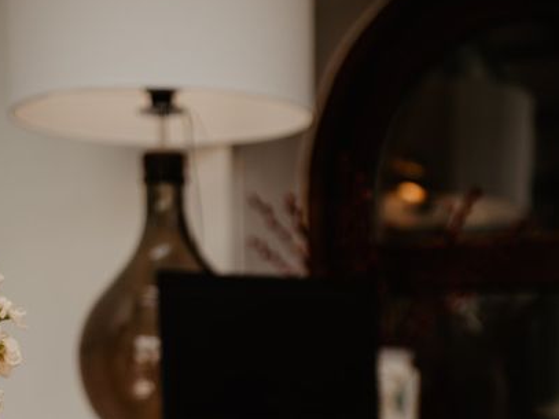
Seen from the camera, the flat screen monitor at (268,360) lies at a depth of 177 centimetres.
